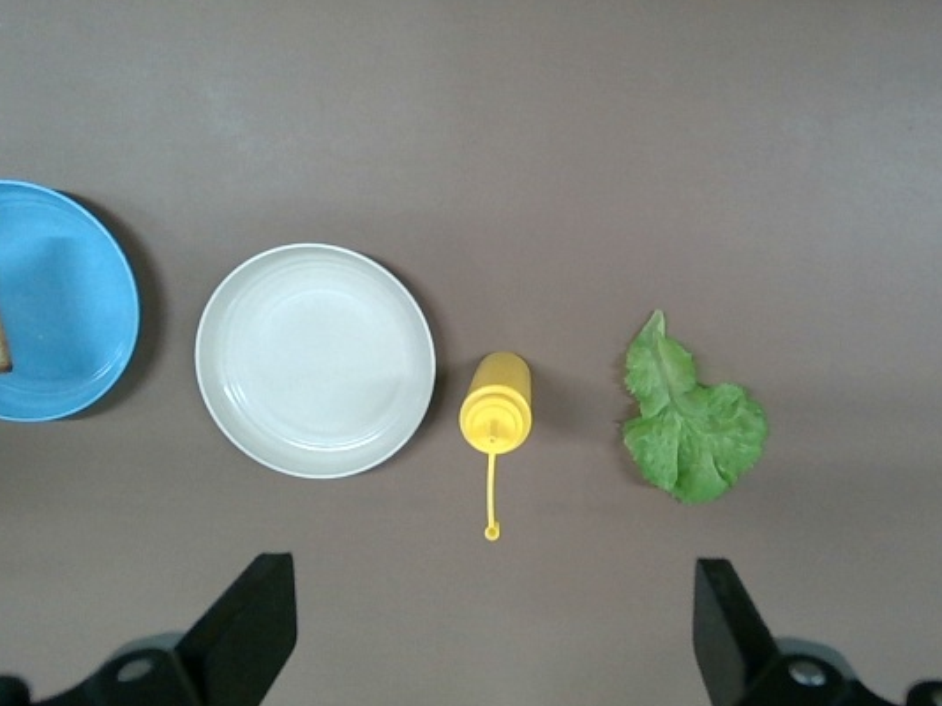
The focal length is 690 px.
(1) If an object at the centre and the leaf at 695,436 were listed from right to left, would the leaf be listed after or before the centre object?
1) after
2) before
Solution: 2) before
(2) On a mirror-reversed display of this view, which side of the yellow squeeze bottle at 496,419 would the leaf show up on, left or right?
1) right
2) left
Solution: 2) left
